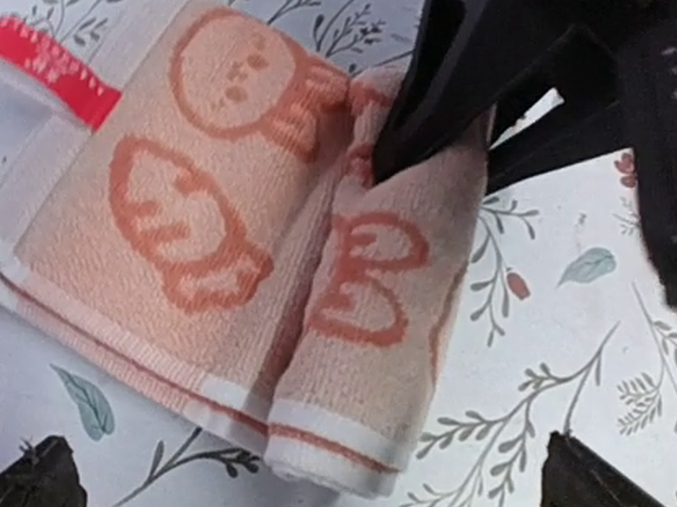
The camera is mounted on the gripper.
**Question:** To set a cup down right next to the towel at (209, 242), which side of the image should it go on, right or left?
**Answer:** Left.

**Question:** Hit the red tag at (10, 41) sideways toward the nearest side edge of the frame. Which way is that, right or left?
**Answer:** Left.

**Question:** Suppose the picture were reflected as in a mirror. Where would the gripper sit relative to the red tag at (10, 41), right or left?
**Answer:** Left.

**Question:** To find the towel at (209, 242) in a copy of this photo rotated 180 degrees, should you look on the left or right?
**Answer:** Right.

